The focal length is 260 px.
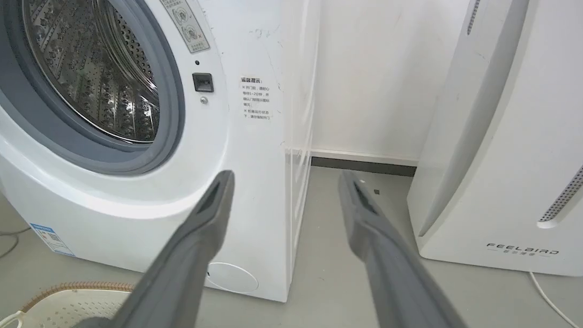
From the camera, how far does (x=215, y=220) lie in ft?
0.28

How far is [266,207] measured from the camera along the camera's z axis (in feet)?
1.25

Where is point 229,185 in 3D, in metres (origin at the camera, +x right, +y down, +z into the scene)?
(-0.024, 0.008, 0.100)

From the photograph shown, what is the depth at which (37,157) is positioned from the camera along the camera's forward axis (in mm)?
448

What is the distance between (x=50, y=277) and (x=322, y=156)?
33.06 inches

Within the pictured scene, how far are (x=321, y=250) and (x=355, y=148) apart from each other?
0.38 meters

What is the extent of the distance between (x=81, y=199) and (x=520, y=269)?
0.96m

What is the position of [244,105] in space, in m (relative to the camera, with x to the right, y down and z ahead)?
(-0.052, -0.065, 0.291)

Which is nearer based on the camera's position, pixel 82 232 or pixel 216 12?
pixel 216 12

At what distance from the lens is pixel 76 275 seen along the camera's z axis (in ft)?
2.00

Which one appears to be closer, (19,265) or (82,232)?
(82,232)

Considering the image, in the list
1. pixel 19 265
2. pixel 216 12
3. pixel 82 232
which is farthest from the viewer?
pixel 19 265

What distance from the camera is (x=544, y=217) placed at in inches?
19.82

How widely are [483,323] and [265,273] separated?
0.47m

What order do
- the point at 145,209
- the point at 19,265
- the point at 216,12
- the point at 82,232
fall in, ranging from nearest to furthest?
the point at 216,12
the point at 145,209
the point at 82,232
the point at 19,265

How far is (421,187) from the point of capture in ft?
2.19

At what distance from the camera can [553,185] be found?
45.3 cm

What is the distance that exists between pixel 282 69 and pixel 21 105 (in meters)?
0.45

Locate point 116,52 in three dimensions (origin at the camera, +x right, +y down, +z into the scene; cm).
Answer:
(-44.0, -28.0, 63.9)

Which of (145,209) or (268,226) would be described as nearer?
(268,226)

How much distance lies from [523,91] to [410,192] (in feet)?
1.37

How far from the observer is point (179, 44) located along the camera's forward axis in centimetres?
28.4

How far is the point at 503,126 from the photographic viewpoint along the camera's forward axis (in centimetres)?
41.2
